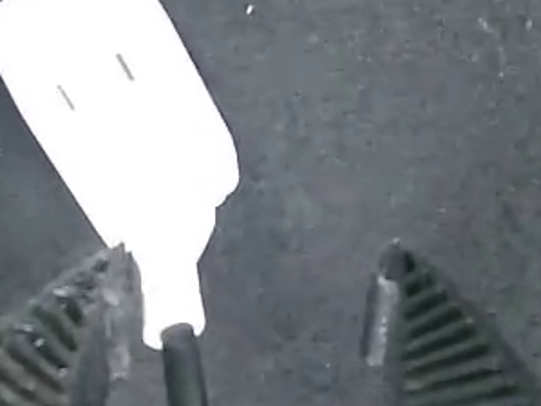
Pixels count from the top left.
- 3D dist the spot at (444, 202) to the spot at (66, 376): 4 inches
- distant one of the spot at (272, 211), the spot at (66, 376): The spot at (272, 211)
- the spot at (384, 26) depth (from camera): 6 inches
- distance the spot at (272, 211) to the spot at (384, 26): 2 inches
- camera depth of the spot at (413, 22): 6 inches
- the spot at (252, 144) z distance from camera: 7 inches
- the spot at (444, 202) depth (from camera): 7 inches
